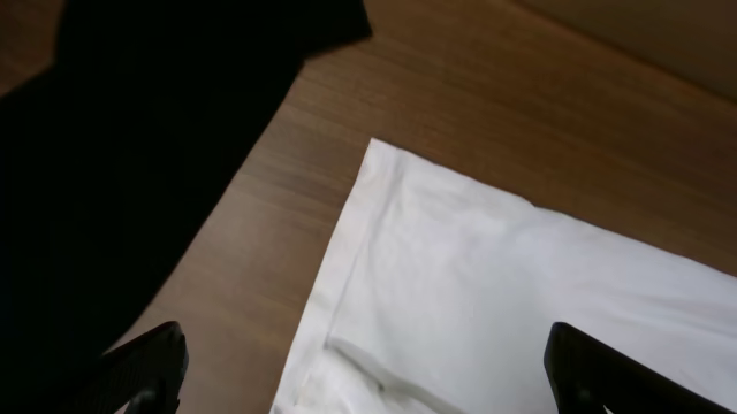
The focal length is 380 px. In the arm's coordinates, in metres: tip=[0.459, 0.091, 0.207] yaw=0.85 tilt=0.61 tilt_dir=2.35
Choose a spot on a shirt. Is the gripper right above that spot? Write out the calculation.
Shirt: at (495, 286)
Where the gripper would land: (353, 289)
Gap right in the image: about 0.121 m
Gap up in the image: about 0.002 m
Image right, in the arm's axes = (cos(yaw), sin(yaw)) = (cos(0.85), sin(0.85)) = (0.660, 0.751)
Image up, in the arm's axes = (-sin(yaw), cos(yaw)) = (-0.751, 0.660)
Move = gap right * image right + gap up * image up = 0.121 * (0.660, 0.751) + 0.002 * (-0.751, 0.660) = (0.078, 0.092) m
Target = tip + move = (0.459, 0.091) + (0.078, 0.092) = (0.537, 0.183) m
Distance to move = sqrt(0.078^2 + 0.092^2) = 0.121 m
Lined up (within 0.02 m)? 0.121 >= 0.02, so no
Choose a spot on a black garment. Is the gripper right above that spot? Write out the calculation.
Black garment: at (115, 150)
Where the gripper would land: (353, 289)
Gap right in the image: about -0.202 m
Gap up in the image: about 0.112 m
Image right, in the arm's axes = (cos(yaw), sin(yaw)) = (cos(0.85), sin(0.85)) = (0.660, 0.751)
Image up, in the arm's axes = (-sin(yaw), cos(yaw)) = (-0.751, 0.660)
Move = gap right * image right + gap up * image up = -0.202 * (0.660, 0.751) + 0.112 * (-0.751, 0.660) = (-0.217, -0.078) m
Target = tip + move = (0.459, 0.091) + (-0.217, -0.078) = (0.242, 0.013) m
Distance to move = sqrt((-0.217)^2 + (-0.078)^2) = 0.231 m
Lined up (within 0.02 m)? 0.231 >= 0.02, so no
